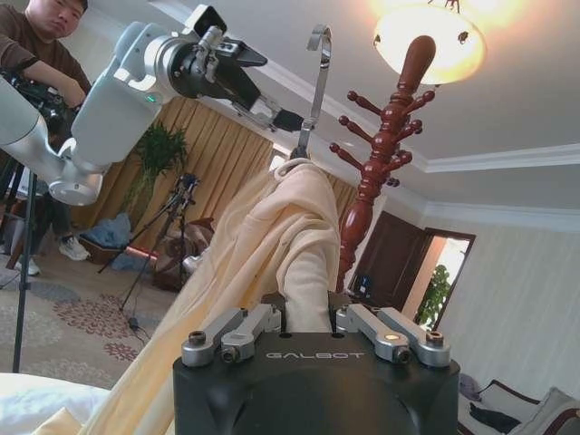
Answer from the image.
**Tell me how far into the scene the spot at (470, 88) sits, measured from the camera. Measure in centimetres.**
Around 258.8 cm.

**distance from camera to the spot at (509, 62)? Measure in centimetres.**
Roughly 217.9 cm.

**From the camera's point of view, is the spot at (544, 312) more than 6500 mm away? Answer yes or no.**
No

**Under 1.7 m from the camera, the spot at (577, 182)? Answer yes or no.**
No

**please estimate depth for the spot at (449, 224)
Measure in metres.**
I'd estimate 4.947 m.

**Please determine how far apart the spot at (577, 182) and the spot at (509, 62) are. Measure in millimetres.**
They're about 1459 mm apart.

